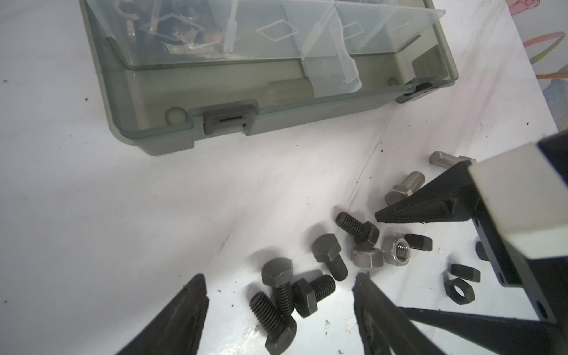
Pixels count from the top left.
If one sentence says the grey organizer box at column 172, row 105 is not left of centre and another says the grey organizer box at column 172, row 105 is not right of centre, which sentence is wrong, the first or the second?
the first
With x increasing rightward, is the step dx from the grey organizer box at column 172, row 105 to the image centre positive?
yes
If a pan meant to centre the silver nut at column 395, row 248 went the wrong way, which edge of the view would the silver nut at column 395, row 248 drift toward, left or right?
right
